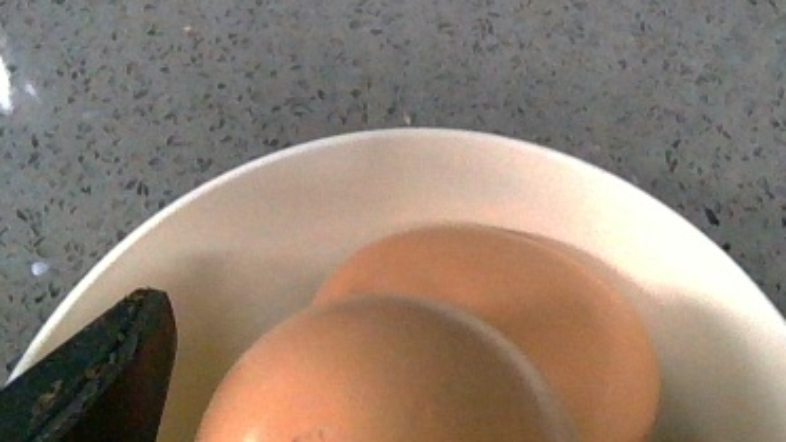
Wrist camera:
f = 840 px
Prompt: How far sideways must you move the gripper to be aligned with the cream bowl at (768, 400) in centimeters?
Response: Right by 4.0 cm.

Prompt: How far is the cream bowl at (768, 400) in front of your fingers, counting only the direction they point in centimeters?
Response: 0.8 cm.

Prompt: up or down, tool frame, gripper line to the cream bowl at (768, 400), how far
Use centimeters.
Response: Down by 2.2 cm.

